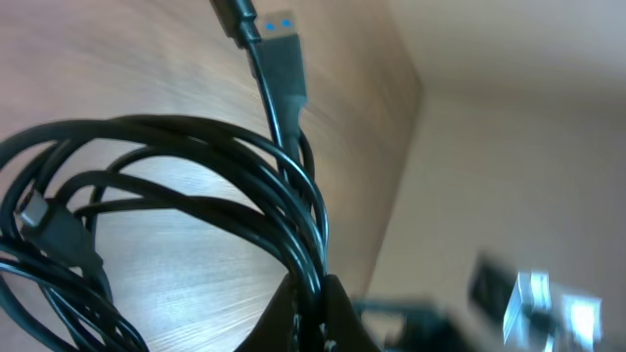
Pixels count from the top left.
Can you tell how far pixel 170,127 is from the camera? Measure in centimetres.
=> approximately 9.0 cm
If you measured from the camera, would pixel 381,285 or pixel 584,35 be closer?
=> pixel 584,35
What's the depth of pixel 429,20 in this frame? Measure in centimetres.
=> approximately 58.1 cm
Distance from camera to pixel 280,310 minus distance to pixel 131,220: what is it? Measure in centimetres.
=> approximately -18.9 cm
